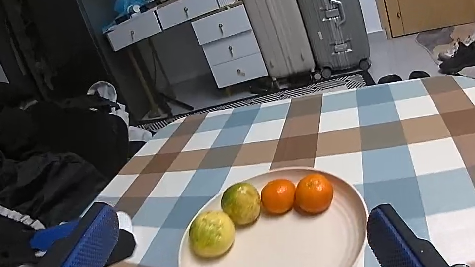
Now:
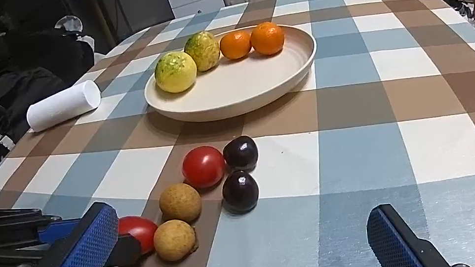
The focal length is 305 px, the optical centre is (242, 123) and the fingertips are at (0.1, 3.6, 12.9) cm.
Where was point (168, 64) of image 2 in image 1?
[203, 234]
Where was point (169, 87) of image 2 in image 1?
[204, 252]
